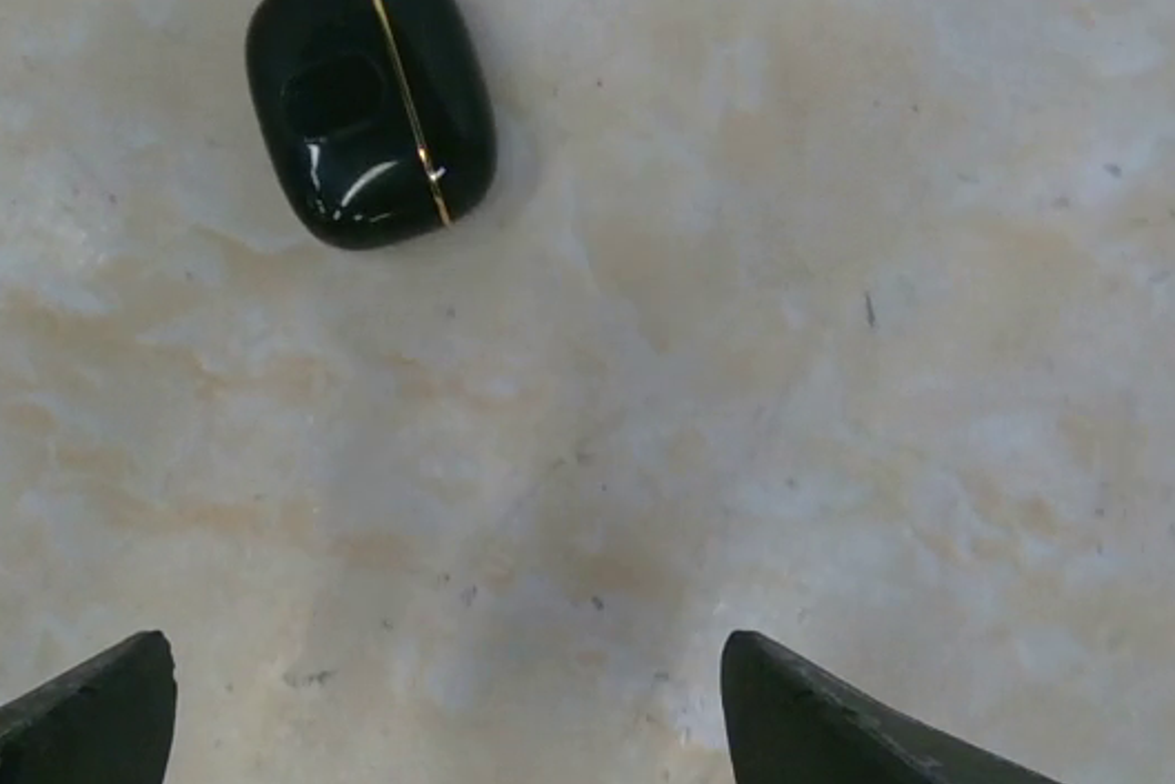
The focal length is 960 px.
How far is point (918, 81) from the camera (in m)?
0.197
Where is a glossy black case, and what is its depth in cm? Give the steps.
Location: (338, 123)
Edge pixels: (265, 136), (480, 71)
Size in pixels = √((480 - 265)² + (136 - 71)²) = 225 px
Actual size ≈ 4.3 cm
Distance from the camera = focal length · actual size / size in pixels = 960 · 4.3 / 225 = 18.3 cm
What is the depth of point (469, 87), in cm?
18.3
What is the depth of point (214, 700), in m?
0.220
